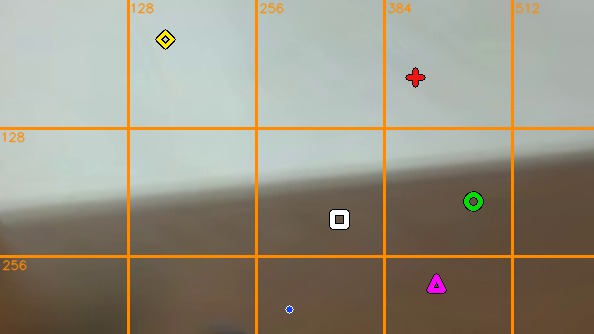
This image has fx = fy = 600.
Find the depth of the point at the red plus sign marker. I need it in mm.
617
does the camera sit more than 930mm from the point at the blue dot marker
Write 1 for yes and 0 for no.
0
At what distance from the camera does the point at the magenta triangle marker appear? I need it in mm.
452
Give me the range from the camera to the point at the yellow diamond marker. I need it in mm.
744
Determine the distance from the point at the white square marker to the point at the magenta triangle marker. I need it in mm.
173
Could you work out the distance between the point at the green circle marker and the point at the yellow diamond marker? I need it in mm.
423
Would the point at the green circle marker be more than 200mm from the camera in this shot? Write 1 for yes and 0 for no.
1
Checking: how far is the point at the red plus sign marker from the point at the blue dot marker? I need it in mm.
280
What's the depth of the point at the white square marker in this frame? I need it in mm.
608
